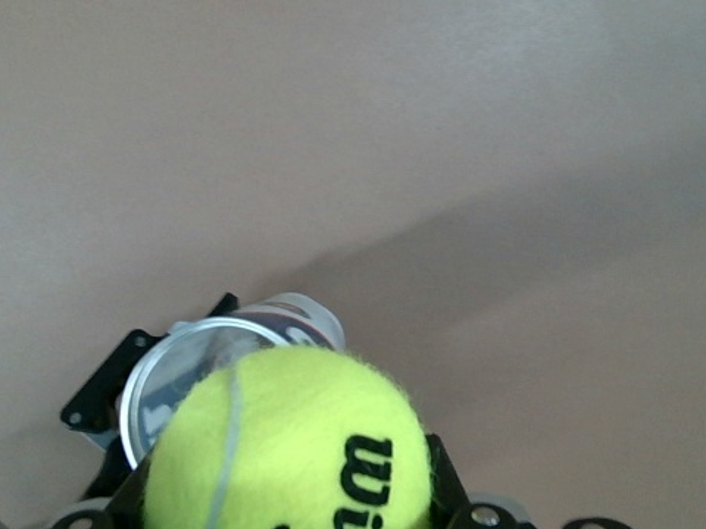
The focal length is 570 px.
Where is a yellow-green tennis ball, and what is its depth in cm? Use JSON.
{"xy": [289, 484], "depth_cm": 10.6}
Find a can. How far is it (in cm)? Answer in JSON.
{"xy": [200, 347], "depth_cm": 23.1}
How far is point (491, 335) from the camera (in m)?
0.414
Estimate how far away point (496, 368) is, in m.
0.418
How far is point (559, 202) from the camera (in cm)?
40.0
